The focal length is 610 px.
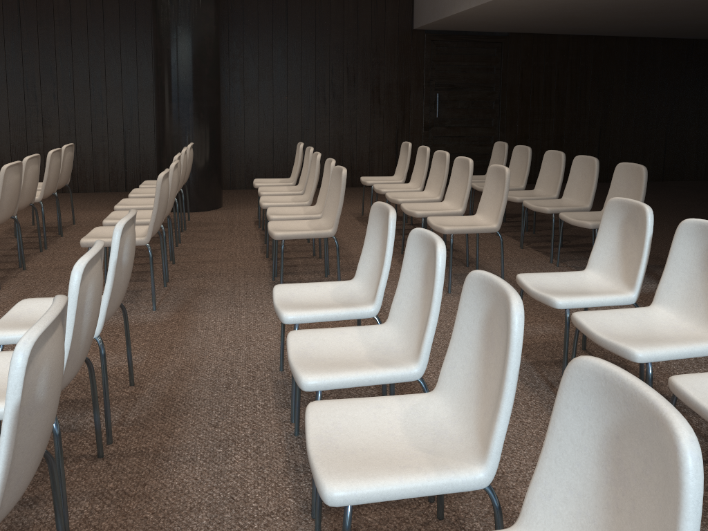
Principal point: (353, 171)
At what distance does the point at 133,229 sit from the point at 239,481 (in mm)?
1103

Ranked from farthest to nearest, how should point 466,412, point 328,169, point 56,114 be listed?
1. point 56,114
2. point 328,169
3. point 466,412

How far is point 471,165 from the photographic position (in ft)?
16.6

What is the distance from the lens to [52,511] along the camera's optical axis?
6.71ft

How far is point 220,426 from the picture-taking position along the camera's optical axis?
258 cm

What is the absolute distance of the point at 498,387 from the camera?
1.61m

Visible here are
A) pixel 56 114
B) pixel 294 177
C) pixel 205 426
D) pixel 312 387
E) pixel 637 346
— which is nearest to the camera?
pixel 312 387

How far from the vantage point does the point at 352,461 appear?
5.13 ft

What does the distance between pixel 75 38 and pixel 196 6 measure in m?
2.46

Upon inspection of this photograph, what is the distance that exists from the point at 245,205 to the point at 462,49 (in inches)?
170

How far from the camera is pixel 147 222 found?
453 centimetres

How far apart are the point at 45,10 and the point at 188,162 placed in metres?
3.82

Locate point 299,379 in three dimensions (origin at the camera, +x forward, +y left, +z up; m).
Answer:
(2.02, 0.18, -0.69)

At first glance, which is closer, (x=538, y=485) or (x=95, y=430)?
(x=538, y=485)

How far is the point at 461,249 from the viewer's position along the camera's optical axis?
5.67m

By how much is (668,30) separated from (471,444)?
9193mm

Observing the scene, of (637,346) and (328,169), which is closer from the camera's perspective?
(637,346)

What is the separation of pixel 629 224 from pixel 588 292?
436mm

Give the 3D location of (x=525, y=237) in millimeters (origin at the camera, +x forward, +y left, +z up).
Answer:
(6179, -1752, -669)

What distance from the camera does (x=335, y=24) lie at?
9136mm

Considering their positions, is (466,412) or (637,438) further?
(466,412)

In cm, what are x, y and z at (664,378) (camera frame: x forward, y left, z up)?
(307, -158, -105)

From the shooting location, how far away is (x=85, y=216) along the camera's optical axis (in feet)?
23.1
